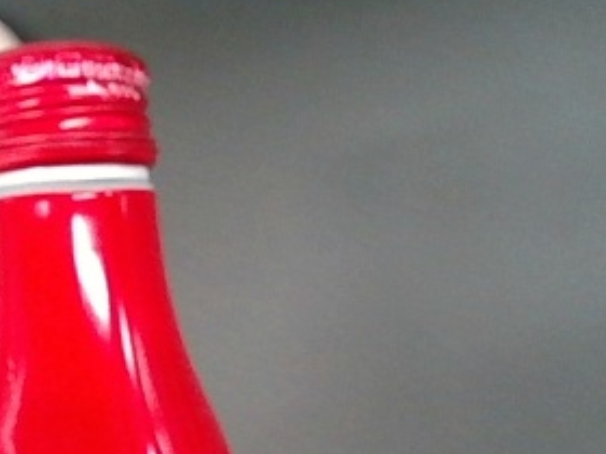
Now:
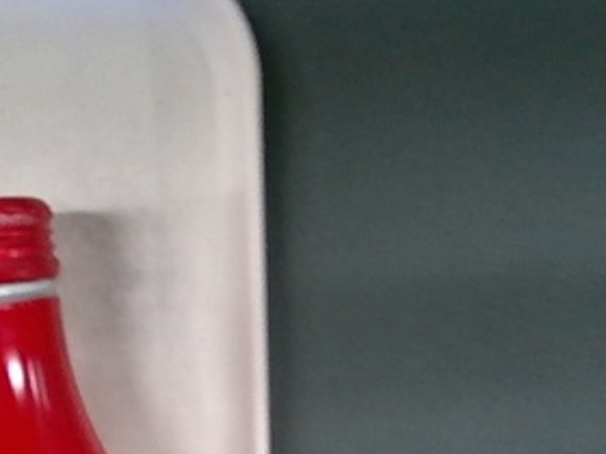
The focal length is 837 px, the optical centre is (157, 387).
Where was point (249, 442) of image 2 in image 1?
hidden
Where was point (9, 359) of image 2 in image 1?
moved
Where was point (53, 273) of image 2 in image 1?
moved
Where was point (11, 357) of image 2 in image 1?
moved
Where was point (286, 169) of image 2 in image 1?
hidden
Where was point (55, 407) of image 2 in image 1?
moved
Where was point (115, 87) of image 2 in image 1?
out of view
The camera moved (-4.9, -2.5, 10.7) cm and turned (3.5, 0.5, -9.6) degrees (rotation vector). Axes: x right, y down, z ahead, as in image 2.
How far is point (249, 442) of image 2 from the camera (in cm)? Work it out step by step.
Same point in image 1: hidden, so can't triangulate
Depth by eye ~ 20.9 cm
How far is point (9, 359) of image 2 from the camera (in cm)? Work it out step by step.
Same point in image 1: it moved, so can't triangulate
Depth by eye ~ 16.4 cm
